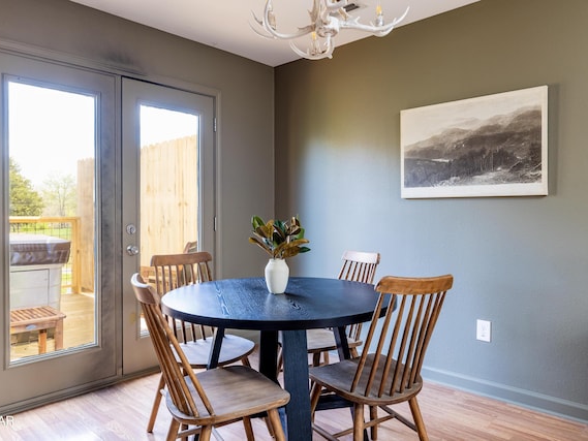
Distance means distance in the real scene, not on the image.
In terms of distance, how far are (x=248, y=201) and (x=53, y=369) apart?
6.07ft

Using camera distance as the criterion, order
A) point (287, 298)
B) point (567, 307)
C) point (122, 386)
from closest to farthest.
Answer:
point (287, 298) → point (567, 307) → point (122, 386)

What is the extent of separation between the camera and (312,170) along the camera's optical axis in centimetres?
365

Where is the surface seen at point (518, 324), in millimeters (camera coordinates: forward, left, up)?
(2560, -1310, -610)

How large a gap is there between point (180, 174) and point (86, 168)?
68 cm

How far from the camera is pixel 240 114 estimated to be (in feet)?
12.1

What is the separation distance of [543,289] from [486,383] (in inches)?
26.7

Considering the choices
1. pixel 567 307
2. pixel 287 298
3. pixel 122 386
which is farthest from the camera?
pixel 122 386

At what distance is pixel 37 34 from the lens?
8.40 ft

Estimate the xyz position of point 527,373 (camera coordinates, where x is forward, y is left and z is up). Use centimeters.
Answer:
(253, -135, -88)

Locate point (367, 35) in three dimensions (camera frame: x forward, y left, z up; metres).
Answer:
(3.22, -0.54, 1.35)

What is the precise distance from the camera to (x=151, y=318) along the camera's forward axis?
4.87ft

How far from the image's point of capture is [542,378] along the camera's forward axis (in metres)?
2.48

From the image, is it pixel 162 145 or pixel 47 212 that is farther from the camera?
pixel 162 145

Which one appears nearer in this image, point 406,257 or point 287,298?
point 287,298

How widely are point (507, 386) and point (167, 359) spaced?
2.10m

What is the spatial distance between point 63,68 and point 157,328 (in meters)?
1.98

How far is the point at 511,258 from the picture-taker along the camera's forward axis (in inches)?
102

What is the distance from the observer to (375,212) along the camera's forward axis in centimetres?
322

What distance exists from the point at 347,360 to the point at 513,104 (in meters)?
1.75

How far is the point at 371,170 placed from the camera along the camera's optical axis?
3244 millimetres

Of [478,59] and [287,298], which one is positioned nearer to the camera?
[287,298]

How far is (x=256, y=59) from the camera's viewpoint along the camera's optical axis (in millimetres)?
3748
